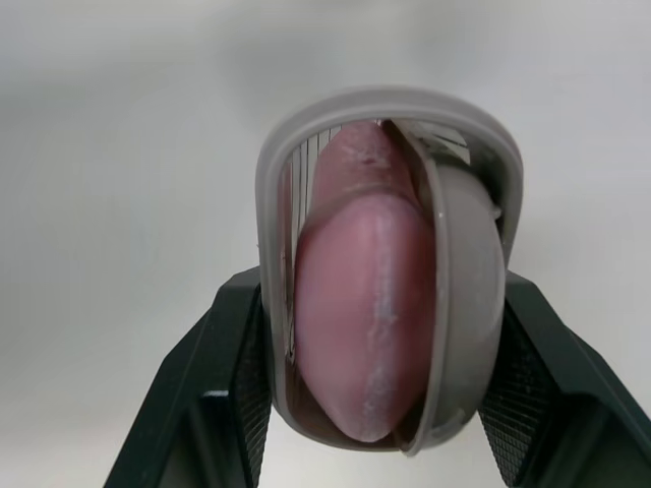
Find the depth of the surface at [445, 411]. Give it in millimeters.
about 62mm

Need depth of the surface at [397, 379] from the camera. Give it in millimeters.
about 60mm

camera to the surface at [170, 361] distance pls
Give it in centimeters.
about 6.2cm

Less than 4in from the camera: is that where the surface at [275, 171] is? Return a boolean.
true

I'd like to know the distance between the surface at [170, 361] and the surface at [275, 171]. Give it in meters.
about 0.035m

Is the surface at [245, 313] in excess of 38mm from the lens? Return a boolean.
true

